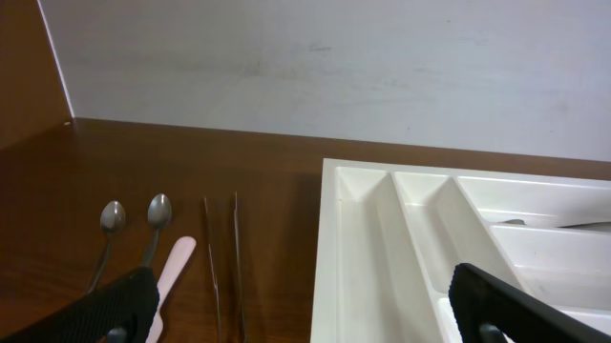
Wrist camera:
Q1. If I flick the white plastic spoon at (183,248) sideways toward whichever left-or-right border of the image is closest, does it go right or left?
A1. left

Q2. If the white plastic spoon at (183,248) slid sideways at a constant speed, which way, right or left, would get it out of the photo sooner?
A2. left

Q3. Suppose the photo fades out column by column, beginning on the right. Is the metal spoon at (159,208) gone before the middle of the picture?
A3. no

